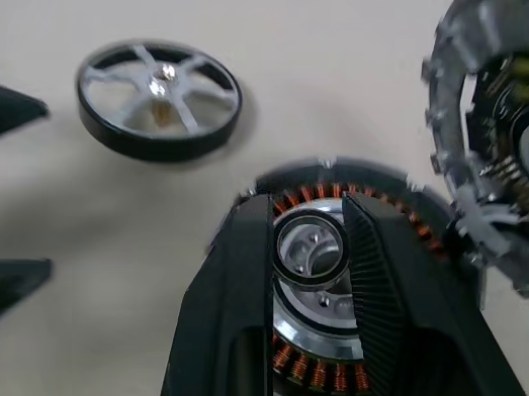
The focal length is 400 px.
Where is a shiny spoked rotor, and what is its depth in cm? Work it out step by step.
Location: (159, 101)
Endpoints: (78, 96), (241, 106)
Apparent size = √((241 - 78)² + (106 - 96)²) = 163 px
Physical size ≈ 8.0 cm
Depth = focal length × physical size / apparent size = 400 × 8.0 / 163 = 19.6 cm
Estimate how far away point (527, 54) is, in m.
0.090
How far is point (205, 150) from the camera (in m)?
0.196
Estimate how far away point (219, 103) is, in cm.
21.7
